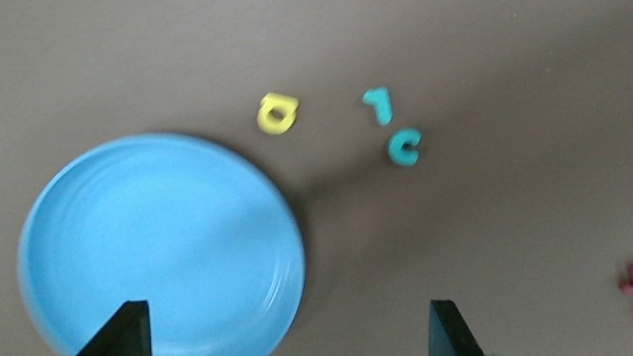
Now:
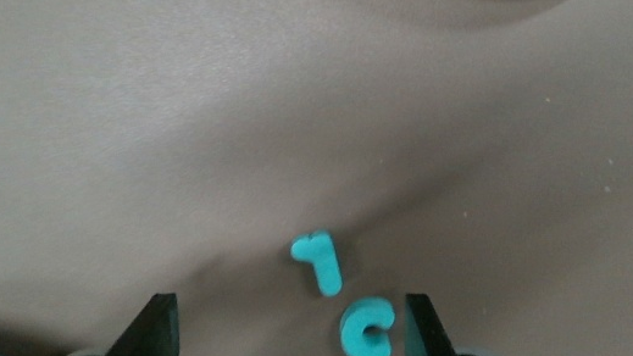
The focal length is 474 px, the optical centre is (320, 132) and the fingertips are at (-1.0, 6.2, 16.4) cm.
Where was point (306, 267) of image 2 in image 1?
[370, 108]
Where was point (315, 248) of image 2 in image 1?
[377, 97]
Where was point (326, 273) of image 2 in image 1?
[382, 112]
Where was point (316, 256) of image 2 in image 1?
[377, 102]
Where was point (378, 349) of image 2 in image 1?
[410, 156]
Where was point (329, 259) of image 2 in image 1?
[385, 103]
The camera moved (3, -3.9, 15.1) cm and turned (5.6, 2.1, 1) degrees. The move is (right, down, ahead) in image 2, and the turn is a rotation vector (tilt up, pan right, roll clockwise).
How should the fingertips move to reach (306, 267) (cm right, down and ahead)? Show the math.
In image 1: (370, 108)
Lens distortion: small
Corrected for the turn = (370, 108) rotated by (-5.6, -2.1, -1) degrees = (352, 154)
Shift in y = 154 - 267 = -113 px
Pixels from centre = 154 - 132 = 22 px
Depth = (focal length * move down - pixels from centre * move ahead) / shift = (474 * (-3.9) - 22 * 15.1) / (-113) = (-1848.6 - 332.2) / (-113) = -2180.8 / (-113) = 19.3 cm
Right of the camera = (x - centre x) * depth / focal length = (306 - 320) * 19.3 / 474 = -0.6 cm
Down from the camera = (y - centre y) * depth / focal length = (267 - 132) * 19.3 / 474 = 5.5 cm
From the fingertips = (right, down, depth) - fingertips = (-0.6, 5.5, 19.3) - (-1.0, 6.2, 16.4) = (0.4, -0.7, 2.9) cm
Between the fingers? no
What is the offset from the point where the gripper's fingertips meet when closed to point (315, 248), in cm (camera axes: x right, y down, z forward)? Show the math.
In image 1: (377, 97)
Lens distortion: small
Corrected for the turn = (377, 97) rotated by (-5.6, -2.1, -1) degrees = (359, 143)
Shift in y = 143 - 248 = -105 px
Pixels from centre = 143 - 132 = 11 px
Depth = (focal length * move down - pixels from centre * move ahead) / shift = (474 * (-3.9) - 11 * 15.1) / (-105) = (-1848.6 - 166.1) / (-105) = -2014.7 / (-105) = 19.2 cm
Right of the camera = (x - centre x) * depth / focal length = (315 - 320) * 19.2 / 474 = -0.2 cm
Down from the camera = (y - centre y) * depth / focal length = (248 - 132) * 19.2 / 474 = 4.7 cm
From the fingertips = (right, down, depth) - fingertips = (-0.2, 4.7, 19.2) - (-1.0, 6.2, 16.4) = (0.8, -1.5, 2.8) cm
Between the fingers? no
